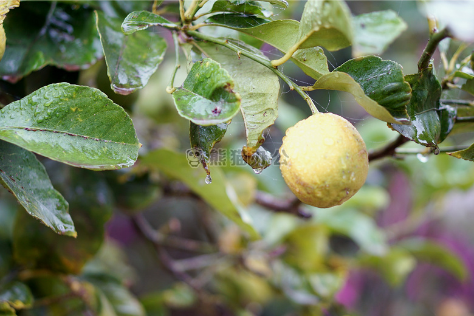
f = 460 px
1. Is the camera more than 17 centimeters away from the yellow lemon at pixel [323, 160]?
yes
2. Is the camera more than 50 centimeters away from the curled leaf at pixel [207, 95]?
no
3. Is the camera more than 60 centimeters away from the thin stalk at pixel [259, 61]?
no
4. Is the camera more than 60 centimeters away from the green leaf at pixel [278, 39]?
no
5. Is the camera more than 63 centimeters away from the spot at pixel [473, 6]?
no
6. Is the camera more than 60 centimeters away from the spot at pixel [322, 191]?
no
